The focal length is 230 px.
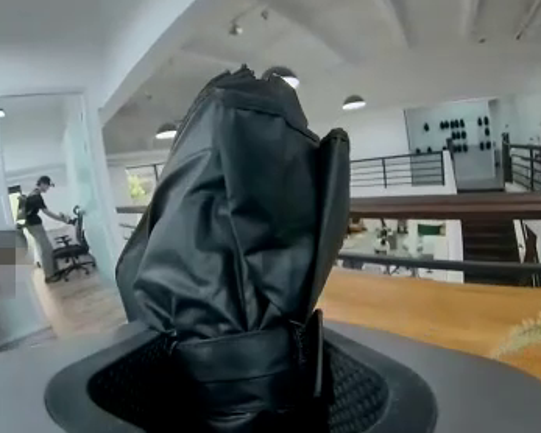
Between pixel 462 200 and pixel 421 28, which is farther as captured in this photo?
pixel 421 28

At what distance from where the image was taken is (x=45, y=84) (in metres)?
1.55

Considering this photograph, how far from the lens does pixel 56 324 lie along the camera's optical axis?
171.9 cm

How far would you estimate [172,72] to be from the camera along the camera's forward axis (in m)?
4.01

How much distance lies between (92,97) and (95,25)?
0.91 meters

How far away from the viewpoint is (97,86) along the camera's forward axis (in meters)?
1.99

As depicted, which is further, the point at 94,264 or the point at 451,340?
the point at 94,264

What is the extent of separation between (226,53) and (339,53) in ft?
8.70

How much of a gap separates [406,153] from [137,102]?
6815 millimetres

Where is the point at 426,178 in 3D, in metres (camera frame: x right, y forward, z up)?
(4.147, 5.652, 0.950)

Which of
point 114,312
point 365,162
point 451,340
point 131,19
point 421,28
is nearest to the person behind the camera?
point 451,340

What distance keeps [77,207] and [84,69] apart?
82.49 inches

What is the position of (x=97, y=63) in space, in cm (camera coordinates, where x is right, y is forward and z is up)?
(-192.8, 191.8, 171.9)

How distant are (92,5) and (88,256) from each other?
354.1 centimetres

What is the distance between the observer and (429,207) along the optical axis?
710mm

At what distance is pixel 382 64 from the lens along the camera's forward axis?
5.00 m

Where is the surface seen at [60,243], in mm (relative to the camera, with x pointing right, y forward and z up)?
(-3313, 2913, -495)

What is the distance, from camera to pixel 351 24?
11.692 ft

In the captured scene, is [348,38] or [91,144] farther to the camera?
[348,38]

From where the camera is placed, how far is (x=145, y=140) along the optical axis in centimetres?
484.3

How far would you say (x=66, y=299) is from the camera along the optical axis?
218.9 cm

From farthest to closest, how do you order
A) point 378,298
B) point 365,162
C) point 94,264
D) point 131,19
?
point 365,162
point 94,264
point 131,19
point 378,298

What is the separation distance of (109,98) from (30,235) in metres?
2.44
